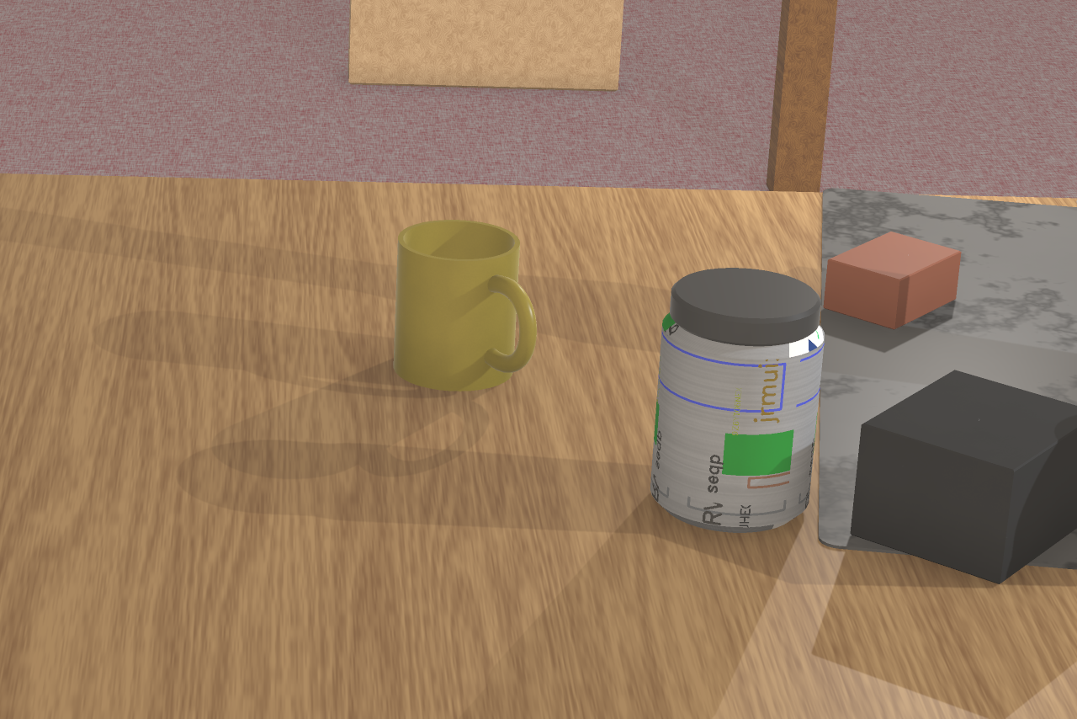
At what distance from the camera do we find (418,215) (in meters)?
1.905

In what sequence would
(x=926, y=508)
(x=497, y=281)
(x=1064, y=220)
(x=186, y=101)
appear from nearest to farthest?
(x=926, y=508), (x=497, y=281), (x=1064, y=220), (x=186, y=101)

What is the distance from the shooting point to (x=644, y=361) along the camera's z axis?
1.685m

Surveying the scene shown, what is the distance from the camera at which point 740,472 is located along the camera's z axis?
1.454 meters

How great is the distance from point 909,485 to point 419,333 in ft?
1.049

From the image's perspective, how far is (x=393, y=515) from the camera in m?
1.471

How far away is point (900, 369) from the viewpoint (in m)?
1.690

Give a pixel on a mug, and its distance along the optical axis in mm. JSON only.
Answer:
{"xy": [460, 306], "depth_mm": 1609}

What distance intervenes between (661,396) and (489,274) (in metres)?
0.177

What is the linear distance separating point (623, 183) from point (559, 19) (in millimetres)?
455

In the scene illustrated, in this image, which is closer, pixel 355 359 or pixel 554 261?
pixel 355 359

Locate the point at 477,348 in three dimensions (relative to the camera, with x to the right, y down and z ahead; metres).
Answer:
(-0.034, -0.006, 1.621)

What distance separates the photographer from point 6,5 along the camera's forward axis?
4.681 meters

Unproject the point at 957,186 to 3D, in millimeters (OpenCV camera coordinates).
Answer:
(593, -244, 4060)

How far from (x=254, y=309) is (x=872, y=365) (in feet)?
1.217

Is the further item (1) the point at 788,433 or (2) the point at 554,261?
(2) the point at 554,261

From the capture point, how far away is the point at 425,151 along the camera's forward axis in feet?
13.397

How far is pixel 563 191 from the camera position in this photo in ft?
6.452
